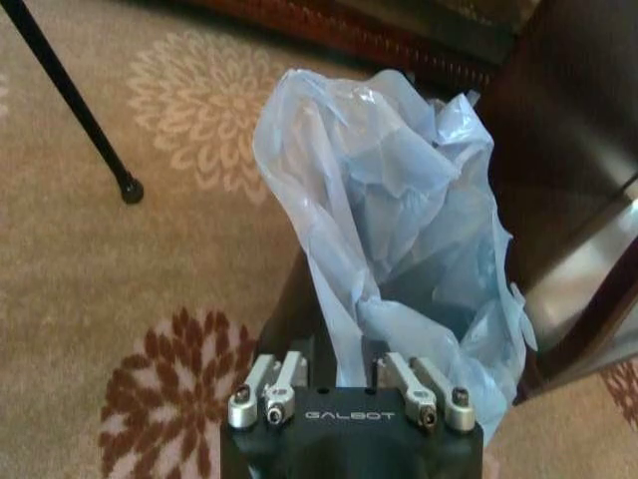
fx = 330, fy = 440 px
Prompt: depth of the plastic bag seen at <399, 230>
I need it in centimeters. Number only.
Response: 38.0

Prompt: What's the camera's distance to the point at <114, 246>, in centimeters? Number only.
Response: 47.9

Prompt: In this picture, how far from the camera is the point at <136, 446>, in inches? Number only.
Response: 14.7

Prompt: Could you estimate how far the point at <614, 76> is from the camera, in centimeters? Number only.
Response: 78.1

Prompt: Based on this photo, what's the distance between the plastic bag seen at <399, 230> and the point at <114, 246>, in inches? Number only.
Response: 16.2

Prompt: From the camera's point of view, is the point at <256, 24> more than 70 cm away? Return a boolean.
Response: true

